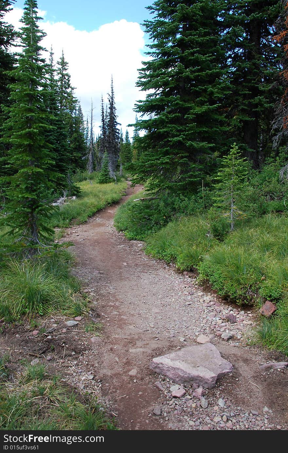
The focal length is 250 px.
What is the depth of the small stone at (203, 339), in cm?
441.8
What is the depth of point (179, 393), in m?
3.234
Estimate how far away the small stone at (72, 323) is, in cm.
452.0
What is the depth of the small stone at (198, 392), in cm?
324.0
